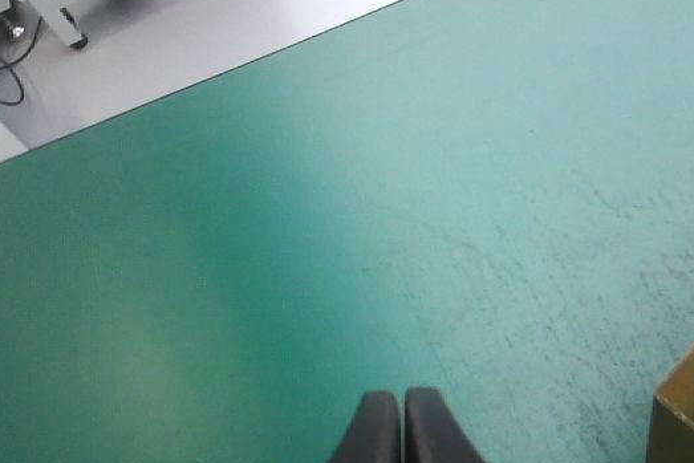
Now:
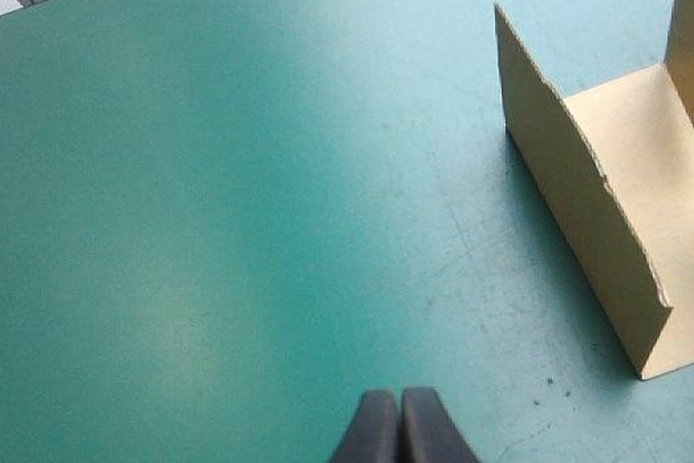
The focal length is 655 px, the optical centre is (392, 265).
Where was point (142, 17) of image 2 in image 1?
[122, 169]
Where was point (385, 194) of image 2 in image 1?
[371, 337]
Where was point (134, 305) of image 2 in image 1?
out of view
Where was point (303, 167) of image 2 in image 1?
[292, 315]
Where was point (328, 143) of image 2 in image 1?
[313, 289]
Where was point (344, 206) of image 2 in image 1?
[334, 351]
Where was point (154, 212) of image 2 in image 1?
[155, 369]
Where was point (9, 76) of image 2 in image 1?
out of view
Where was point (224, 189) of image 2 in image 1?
[220, 341]
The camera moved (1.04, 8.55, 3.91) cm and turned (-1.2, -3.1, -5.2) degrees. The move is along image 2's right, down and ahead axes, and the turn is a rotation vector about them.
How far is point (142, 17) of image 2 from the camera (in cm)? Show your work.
Same point in image 1: (122, 169)
Lens distortion: small
Without the rotation = (122, 169) rotated by (1.2, 3.1, 5.2) degrees = (172, 135)
Disparity in y = 135 - 17 = 118 px
Pixels from centre = 135 - 265 = -130 px
Depth = (focal length * move down - pixels from centre * move ahead) / disparity = (655 * 8.55 - (-130) * 3.91) / 118 = (5600.25 - (-508.3)) / 118 = 6108.55 / 118 = 51.8 cm
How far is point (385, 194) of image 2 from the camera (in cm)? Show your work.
Same point in image 1: (371, 337)
Lens distortion: small
Without the rotation = (371, 337) rotated by (1.2, 3.1, 5.2) degrees = (401, 323)
Disparity in y = 323 - 194 = 129 px
Pixels from centre = 323 - 265 = 58 px
Depth = (focal length * move down - pixels from centre * move ahead) / disparity = (655 * 8.55 - 58 * 3.91) / 129 = (5600.25 - 226.78) / 129 = 5373.47 / 129 = 41.7 cm
